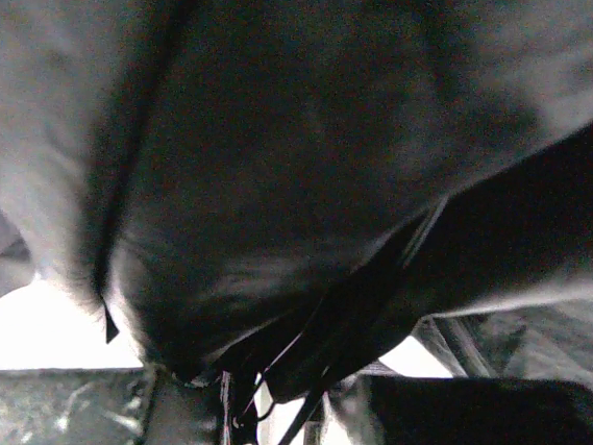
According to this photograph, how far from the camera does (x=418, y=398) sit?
0.032 metres

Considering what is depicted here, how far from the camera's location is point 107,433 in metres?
0.030

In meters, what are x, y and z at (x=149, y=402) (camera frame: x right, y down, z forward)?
(-0.012, 0.014, 0.031)

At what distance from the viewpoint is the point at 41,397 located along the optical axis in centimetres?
3.1

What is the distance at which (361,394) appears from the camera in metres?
0.033

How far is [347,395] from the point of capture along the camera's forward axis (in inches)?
1.27

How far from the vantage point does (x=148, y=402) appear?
3.1cm

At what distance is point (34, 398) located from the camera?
0.031 meters

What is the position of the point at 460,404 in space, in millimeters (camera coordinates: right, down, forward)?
(13, 15, 32)

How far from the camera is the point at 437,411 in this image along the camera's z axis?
3.2cm

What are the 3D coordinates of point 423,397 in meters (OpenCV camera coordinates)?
(0.010, 0.014, 0.033)

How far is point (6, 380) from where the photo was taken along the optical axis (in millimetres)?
32
